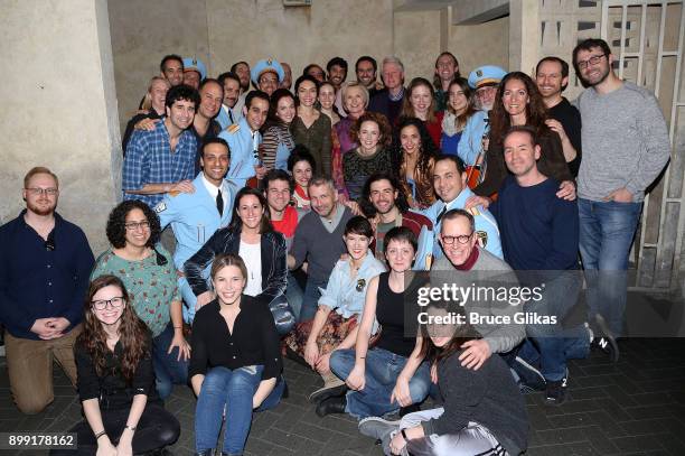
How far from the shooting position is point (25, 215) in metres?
5.19

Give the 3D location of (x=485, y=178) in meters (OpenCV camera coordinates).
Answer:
(1.42, -0.49, 5.63)

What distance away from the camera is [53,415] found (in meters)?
4.94

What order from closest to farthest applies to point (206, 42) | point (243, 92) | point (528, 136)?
point (528, 136), point (243, 92), point (206, 42)

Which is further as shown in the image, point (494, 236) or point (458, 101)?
point (458, 101)

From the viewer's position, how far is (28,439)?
4.59 meters

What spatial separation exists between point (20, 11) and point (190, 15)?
721 cm

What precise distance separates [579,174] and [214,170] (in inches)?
145

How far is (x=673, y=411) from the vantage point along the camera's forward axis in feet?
15.3

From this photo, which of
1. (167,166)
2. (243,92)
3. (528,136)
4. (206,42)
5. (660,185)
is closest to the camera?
(528,136)

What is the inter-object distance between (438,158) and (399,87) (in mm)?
3135

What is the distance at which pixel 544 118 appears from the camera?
5340 millimetres

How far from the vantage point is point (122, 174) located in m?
5.99

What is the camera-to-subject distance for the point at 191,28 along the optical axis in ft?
40.9

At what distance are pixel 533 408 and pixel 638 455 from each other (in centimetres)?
87

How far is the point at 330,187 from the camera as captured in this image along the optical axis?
18.7ft

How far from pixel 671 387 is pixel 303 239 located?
3.64 meters

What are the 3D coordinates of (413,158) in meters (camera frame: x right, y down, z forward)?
(0.77, -0.76, 6.16)

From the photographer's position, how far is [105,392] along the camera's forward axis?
4184 millimetres

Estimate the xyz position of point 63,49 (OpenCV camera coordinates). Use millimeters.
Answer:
(-2830, -1803, 5734)

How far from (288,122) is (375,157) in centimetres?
135

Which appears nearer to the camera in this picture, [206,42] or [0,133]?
[0,133]

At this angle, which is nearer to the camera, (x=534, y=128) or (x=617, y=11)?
(x=534, y=128)
